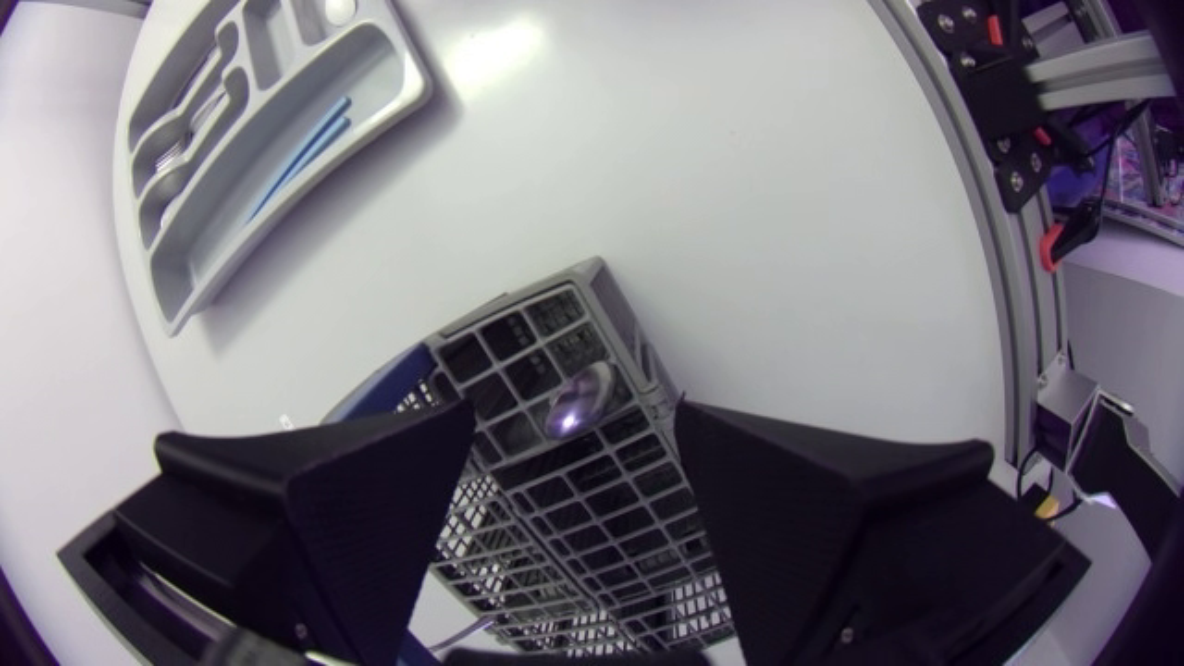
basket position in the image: (591, 485)
